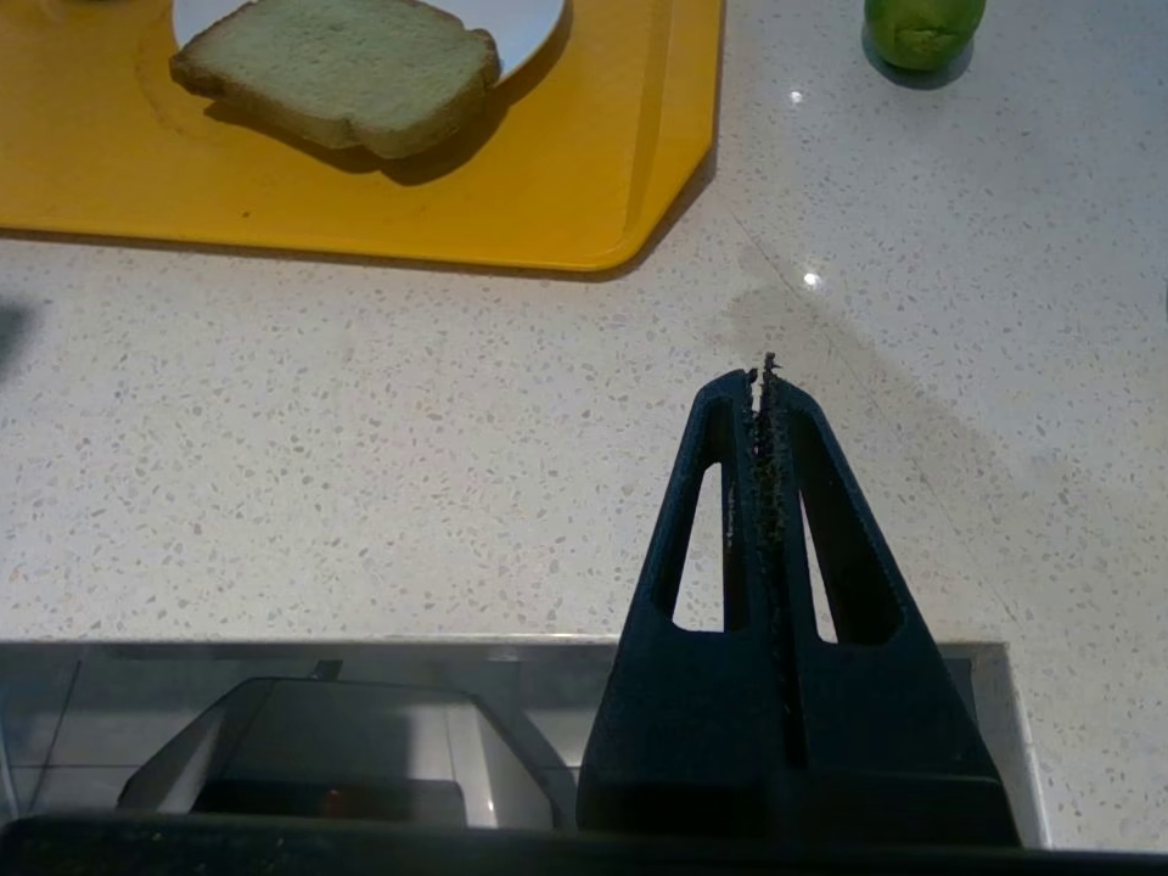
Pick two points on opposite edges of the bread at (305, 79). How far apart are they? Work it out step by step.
Real size ≈ 15.6 cm
Opposite edges: (173, 79), (498, 79)
Size in the image = 498 - 173 = 325 px
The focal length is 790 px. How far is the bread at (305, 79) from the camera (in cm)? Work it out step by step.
Distance = focal length · real size / size in the image = 790 · 15.6 / 325 = 37.9 cm
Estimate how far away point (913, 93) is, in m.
0.422
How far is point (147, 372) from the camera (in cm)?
33.2
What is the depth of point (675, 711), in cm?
7.7
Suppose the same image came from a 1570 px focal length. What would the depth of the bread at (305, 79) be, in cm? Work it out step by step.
Distance = focal length · real size / size in the image = 1570 · 15.6 / 325 = 75.4 cm
